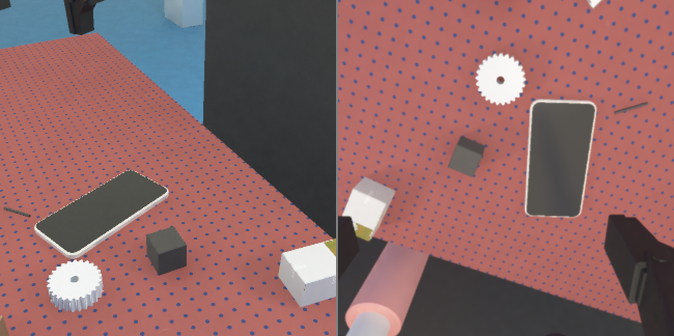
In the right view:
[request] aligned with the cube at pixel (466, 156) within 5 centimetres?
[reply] Nope.
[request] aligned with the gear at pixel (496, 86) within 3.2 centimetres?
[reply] Yep.
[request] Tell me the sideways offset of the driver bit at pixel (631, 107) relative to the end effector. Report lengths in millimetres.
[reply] Roughly 151 millimetres right.
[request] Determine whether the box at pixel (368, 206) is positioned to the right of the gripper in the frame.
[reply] Nope.
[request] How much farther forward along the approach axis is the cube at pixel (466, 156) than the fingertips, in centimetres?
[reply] 24.1 centimetres in the pointing direction.
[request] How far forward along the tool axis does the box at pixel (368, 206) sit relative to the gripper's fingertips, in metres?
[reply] That'd be 0.245 metres.
